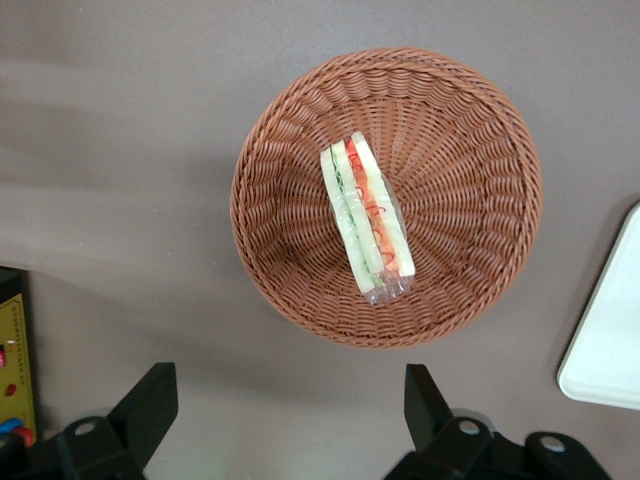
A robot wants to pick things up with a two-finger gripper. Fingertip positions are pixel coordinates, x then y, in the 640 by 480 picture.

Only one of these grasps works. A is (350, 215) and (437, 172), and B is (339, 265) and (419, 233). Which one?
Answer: B

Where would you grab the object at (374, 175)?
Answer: [[338, 261], [412, 222]]

